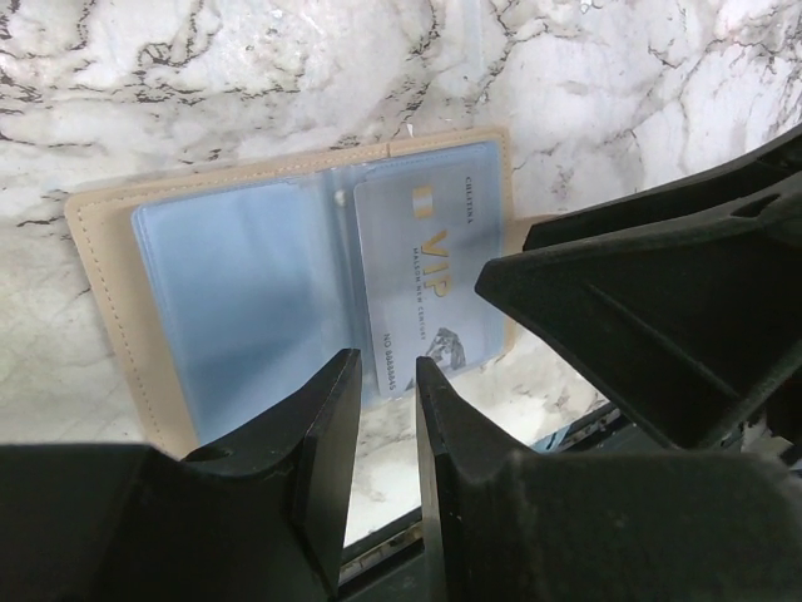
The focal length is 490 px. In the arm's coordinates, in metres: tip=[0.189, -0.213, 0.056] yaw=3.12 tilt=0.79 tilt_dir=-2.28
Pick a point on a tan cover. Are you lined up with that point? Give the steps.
Tan cover: at (98, 213)
Spot straight below the gripper: (329, 332)
Gap right in the image ~ -0.066 m
Gap up in the image ~ 0.047 m
Image right, in the arm's axes = (cos(yaw), sin(yaw)) = (cos(3.12), sin(3.12)) = (-1.000, 0.022)
Image up, in the arm's axes = (-sin(yaw), cos(yaw)) = (-0.022, -1.000)
Move = gap right * image right + gap up * image up = -0.066 * (-1.000, 0.022) + 0.047 * (-0.022, -1.000) = (0.065, -0.048) m
Target = tip + move = (0.189, -0.213) + (0.065, -0.048) = (0.254, -0.261) m
Distance to move = sqrt(0.065**2 + (-0.048)**2) = 0.081 m
Lined up (within 0.02 m)? 0.081 >= 0.02, so no
